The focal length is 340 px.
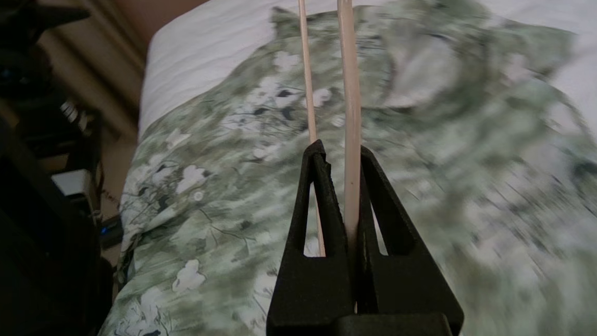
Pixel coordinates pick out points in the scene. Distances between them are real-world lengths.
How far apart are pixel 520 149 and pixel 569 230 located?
0.092 metres

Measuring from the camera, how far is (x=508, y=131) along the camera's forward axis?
1.056 ft

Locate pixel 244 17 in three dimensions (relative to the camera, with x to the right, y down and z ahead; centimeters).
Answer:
(-12.1, -33.5, 73.6)

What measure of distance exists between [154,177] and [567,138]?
0.510 m

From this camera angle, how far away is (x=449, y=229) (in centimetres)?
29.5

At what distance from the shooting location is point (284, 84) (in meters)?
0.526

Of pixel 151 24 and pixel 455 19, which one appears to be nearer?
pixel 455 19

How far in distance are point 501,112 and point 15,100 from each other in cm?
74.9

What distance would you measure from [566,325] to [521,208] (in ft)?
0.302

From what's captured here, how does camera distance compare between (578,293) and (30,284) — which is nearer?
(578,293)

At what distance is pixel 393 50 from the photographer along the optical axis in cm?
46.6

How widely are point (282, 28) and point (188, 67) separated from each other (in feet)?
0.733

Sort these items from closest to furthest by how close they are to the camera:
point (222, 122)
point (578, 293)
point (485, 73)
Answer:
1. point (578, 293)
2. point (485, 73)
3. point (222, 122)

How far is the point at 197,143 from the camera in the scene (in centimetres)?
51.3

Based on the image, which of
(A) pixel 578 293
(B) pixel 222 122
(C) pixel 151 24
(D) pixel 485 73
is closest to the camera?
(A) pixel 578 293

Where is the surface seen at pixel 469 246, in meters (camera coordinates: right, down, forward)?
(0.146, 0.067, 0.277)

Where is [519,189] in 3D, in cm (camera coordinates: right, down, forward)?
(19.9, 1.9, 28.8)

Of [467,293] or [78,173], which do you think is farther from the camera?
[78,173]

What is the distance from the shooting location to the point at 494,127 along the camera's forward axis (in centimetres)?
33.0

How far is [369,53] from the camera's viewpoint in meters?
0.485

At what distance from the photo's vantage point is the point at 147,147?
22.21 inches

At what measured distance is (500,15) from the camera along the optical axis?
438mm

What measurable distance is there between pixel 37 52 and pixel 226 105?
0.345 metres
